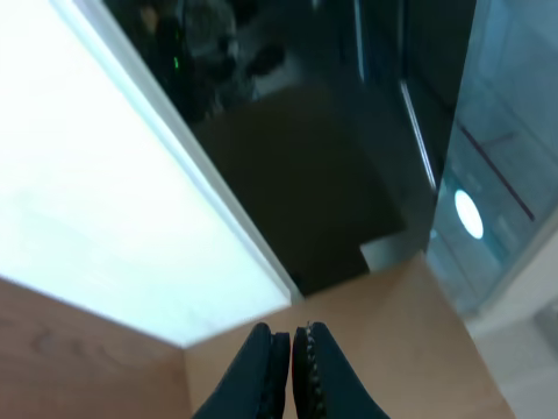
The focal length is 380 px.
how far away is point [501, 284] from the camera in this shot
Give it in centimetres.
~193.3 centimetres
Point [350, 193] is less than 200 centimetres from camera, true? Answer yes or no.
Yes
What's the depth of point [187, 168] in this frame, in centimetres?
~54.1 centimetres
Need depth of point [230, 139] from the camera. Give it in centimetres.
~75.9 centimetres
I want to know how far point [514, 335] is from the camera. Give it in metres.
~2.905 metres
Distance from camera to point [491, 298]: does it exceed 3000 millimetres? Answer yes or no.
No
